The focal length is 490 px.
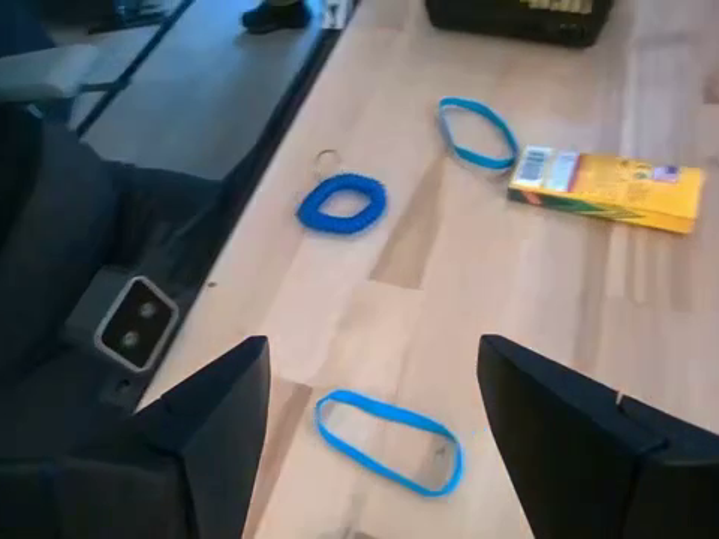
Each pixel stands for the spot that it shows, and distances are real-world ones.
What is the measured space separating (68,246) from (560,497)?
0.59m

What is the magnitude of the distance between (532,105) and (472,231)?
0.374 ft

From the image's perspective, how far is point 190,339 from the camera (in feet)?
0.94

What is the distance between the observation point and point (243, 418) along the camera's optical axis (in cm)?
8.1

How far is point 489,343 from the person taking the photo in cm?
10.2

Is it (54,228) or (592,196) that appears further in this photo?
(54,228)

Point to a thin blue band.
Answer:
[391, 439]

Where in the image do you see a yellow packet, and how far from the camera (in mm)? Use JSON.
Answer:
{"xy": [605, 183], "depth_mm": 278}

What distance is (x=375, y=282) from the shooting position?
28.7cm

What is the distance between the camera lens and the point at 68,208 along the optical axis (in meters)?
0.55

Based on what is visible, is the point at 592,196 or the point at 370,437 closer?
the point at 370,437

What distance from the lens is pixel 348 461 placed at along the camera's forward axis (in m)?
0.23

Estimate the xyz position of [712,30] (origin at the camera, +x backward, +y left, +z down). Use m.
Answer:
(-0.347, -0.245, -0.167)

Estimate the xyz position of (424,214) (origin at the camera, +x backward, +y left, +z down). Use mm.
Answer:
(-306, -40, -34)

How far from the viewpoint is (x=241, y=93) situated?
1768 millimetres

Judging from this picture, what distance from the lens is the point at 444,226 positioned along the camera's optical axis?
11.76 inches

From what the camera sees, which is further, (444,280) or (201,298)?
(201,298)

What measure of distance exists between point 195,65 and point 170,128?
1.226ft

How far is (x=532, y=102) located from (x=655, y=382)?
20.3 cm
